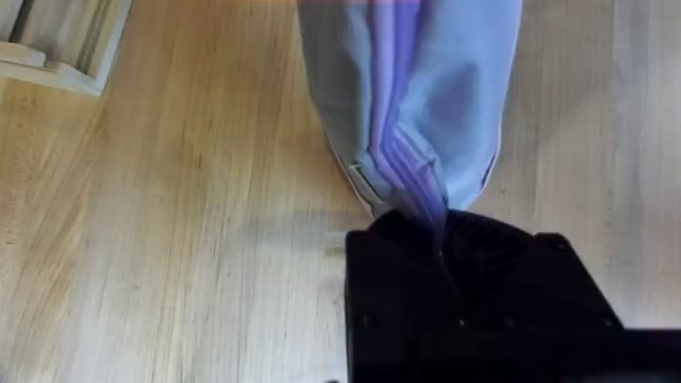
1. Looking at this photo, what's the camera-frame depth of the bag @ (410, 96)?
around 14.7 cm
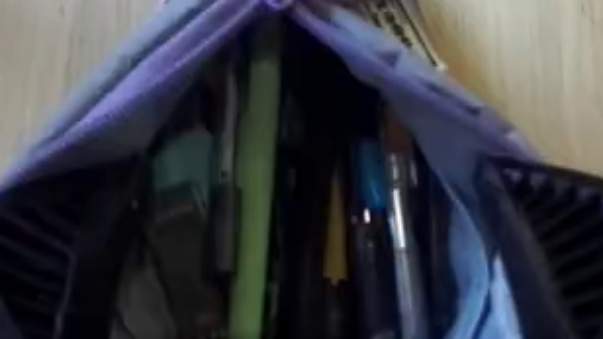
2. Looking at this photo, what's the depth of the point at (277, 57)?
around 22.6 cm
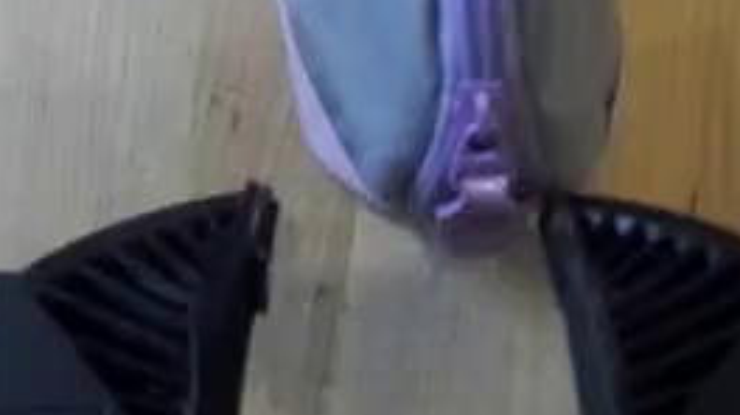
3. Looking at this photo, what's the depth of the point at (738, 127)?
around 27.9 cm
